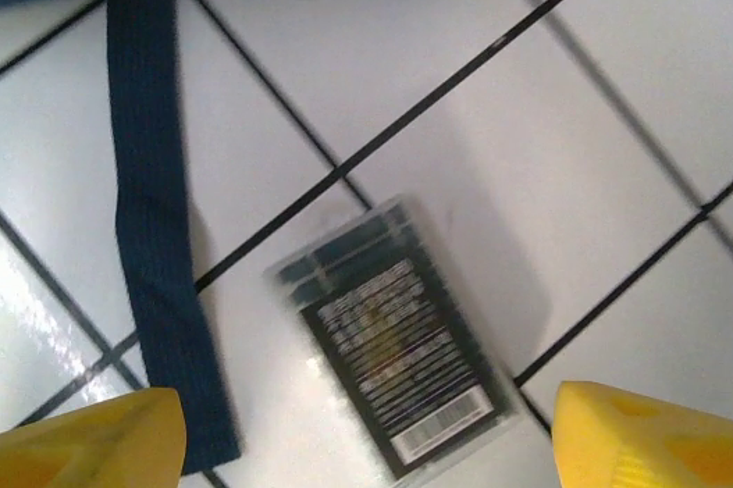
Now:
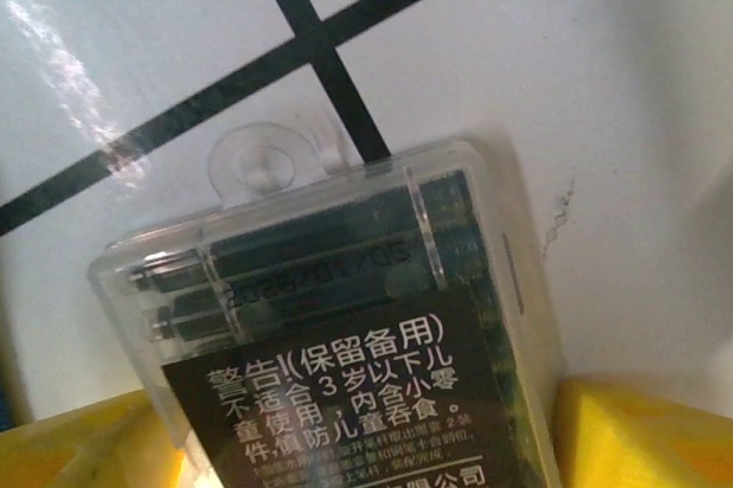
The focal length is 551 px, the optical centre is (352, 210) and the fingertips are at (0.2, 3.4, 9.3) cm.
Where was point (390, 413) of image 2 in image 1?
[399, 312]
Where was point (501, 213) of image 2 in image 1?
[422, 220]
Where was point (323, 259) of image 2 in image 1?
[358, 252]
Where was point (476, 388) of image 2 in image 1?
[433, 291]
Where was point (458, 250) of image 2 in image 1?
[409, 235]
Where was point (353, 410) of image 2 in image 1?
[383, 314]
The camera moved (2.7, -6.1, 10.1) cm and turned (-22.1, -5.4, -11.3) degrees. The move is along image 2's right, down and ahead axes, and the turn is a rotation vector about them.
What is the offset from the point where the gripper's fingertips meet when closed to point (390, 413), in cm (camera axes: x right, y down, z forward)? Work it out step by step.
Match in image 1: (399, 312)
Lens distortion: small
Corrected for the turn = (399, 312) rotated by (22.1, 5.4, 11.3) degrees = (452, 111)
Disparity in y = 111 − 413 = -302 px
Pixels from centre = 111 − 210 = -99 px
Depth = (focal length × move down − pixels from centre × move ahead) ÷ disparity = (551 × (-6.1) − (-99) × 10.1) ÷ (-302) = (-3361.1 − (-999.9)) ÷ (-302) = -2361.2 ÷ (-302) = 7.8 cm
Right of the camera = (x − centre x) × depth ÷ focal length = (390 − 352) × 7.8 ÷ 551 = 0.5 cm
Down from the camera = (y − centre y) × depth ÷ focal length = (413 − 210) × 7.8 ÷ 551 = 2.9 cm
Offset = (right, down, depth) − fingertips = (0.5, 2.9, 7.8) − (0.2, 3.4, 9.3) = (0.3, -0.5, -1.5) cm
Would closing now pinch that exact spot? maybe
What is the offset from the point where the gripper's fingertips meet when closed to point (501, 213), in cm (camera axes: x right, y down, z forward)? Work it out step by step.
Match in image 1: (422, 220)
Lens distortion: small
Corrected for the turn = (422, 220) rotated by (22.1, 5.4, 11.3) degrees = (501, 18)
Disparity in y = 18 − 213 = -195 px
Pixels from centre = 18 − 210 = -192 px
Depth = (focal length × move down − pixels from centre × move ahead) ÷ disparity = (551 × (-6.1) − (-192) × 10.1) ÷ (-195) = (-3361.1 − (-1939.2)) ÷ (-195) = -1421.9 ÷ (-195) = 7.3 cm
Right of the camera = (x − centre x) × depth ÷ focal length = (501 − 352) × 7.3 ÷ 551 = 2.0 cm
Down from the camera = (y − centre y) × depth ÷ focal length = (213 − 210) × 7.3 ÷ 551 = 0.0 cm
Offset = (right, down, depth) − fingertips = (2.0, 0.0, 7.3) − (0.2, 3.4, 9.3) = (1.8, -3.4, -2.0) cm
Would closing now pinch that exact spot? no
